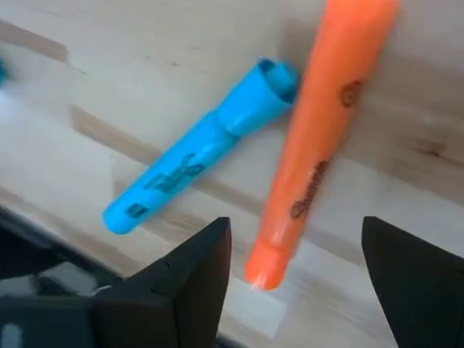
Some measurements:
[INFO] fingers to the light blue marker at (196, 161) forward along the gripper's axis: 1.8 centimetres
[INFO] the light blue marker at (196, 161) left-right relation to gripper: left
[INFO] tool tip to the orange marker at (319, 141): 3.0 centimetres
